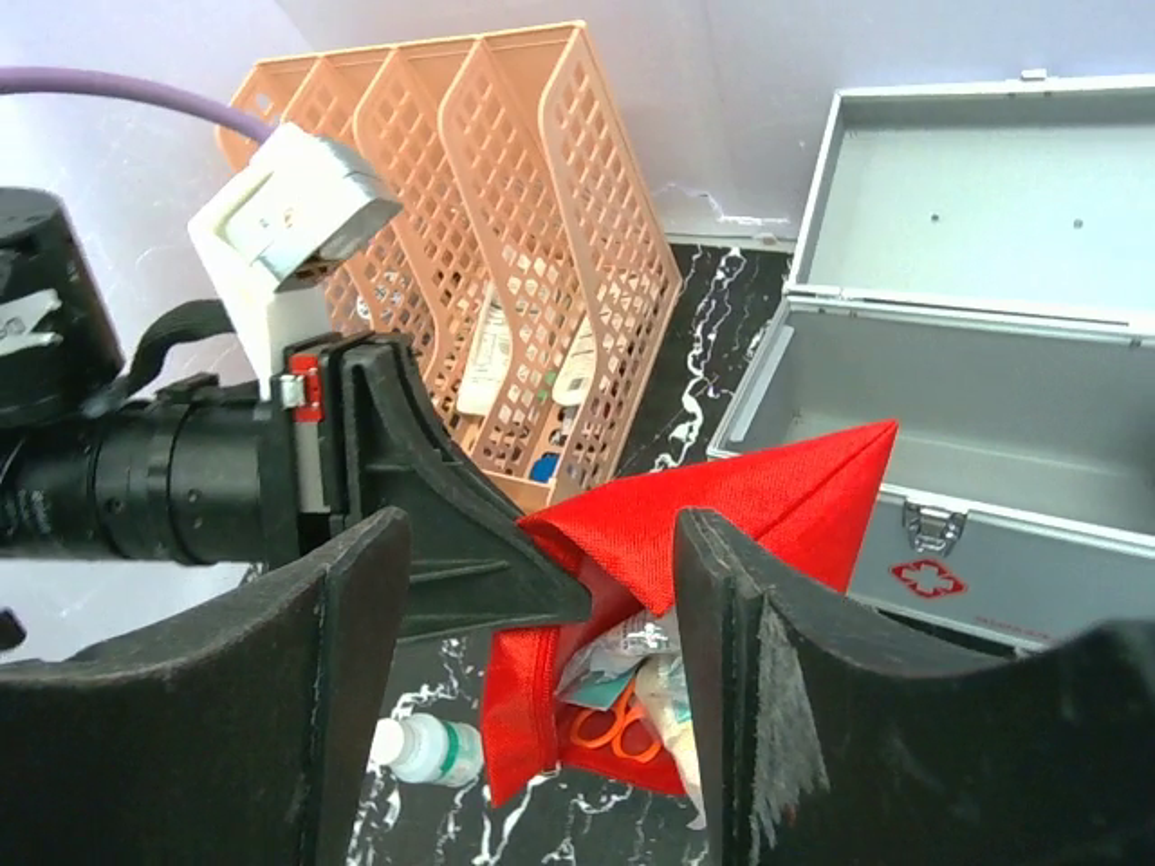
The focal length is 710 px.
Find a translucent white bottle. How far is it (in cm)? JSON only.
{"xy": [430, 749], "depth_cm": 49.1}
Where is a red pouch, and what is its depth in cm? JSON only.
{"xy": [800, 497], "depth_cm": 24.4}
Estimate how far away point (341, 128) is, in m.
0.602
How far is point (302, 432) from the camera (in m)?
0.213
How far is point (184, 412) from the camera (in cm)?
23.1
